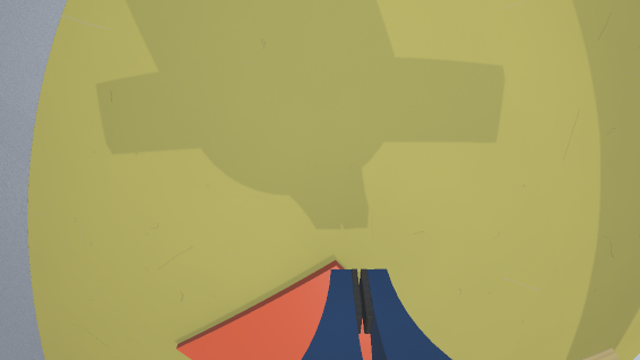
<question>Of the tile seen at (269,336) and point (221,19), which sits deeper in the scene?</question>
<answer>the tile seen at (269,336)</answer>
<question>Could you check if point (242,53) is closer to the camera than 20 cm? Write 1 for yes and 0 for no.</question>
<answer>1</answer>
<question>What's the depth of point (224,67) in this frame?</question>
<answer>about 8.8 cm</answer>
<question>I'd like to know the distance between the tile seen at (269,336) and point (224,67).</question>
<answer>about 11.3 cm</answer>
<question>does point (458,171) sit further than 4 cm away from the lens
Write 1 for yes and 0 for no.</question>
<answer>1</answer>
<question>what is distance of point (555,196) to the camera</question>
<answer>about 10.6 cm</answer>
<question>What's the z-distance of point (35,135) from the camera?</question>
<answer>about 9.4 cm</answer>
